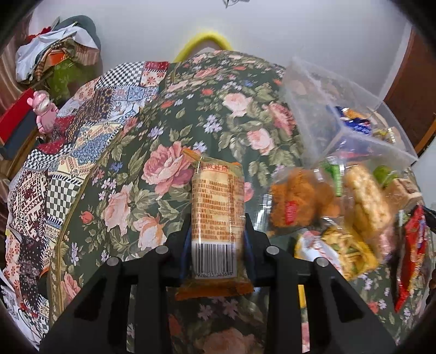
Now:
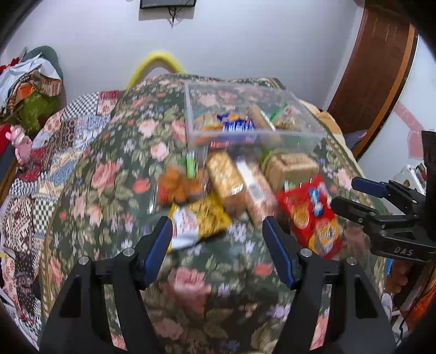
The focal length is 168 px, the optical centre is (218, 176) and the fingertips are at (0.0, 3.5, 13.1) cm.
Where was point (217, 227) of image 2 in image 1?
[363, 269]
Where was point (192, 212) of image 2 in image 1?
[329, 246]
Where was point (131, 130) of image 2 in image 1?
[212, 102]
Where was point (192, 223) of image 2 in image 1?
[333, 262]
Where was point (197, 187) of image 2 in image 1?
[333, 209]
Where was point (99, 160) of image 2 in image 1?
[157, 139]
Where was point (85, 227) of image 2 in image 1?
[129, 251]
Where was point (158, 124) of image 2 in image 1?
[252, 101]
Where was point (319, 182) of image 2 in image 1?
[421, 213]
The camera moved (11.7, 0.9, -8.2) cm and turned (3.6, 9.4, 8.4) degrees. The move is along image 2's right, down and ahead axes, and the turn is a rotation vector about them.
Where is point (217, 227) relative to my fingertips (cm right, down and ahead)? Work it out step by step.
Match in image 1: (363, 269)
Lens distortion: too large to triangulate
Estimated depth ≈ 17.9 cm
Right of the camera ≈ -0.1 cm
Down from the camera ≈ 5.7 cm
From the fingertips = (right, down, depth) − fingertips = (-0.1, 5.7, 17.9) − (0.0, 3.5, 13.1) = (-0.1, 2.2, 4.8) cm
Is that point where the fingertips would close? no
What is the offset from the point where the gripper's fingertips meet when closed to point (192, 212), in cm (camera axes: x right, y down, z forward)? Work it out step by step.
Match in image 1: (329, 246)
Lens distortion: too large to triangulate
Estimated depth ≈ 20.1 cm
Right of the camera ≈ -3.2 cm
Down from the camera ≈ 4.5 cm
From the fingertips = (right, down, depth) − fingertips = (-3.2, 4.5, 20.1) − (0.0, 3.5, 13.1) = (-3.2, 1.0, 7.0) cm
Is that point where the fingertips would close? no
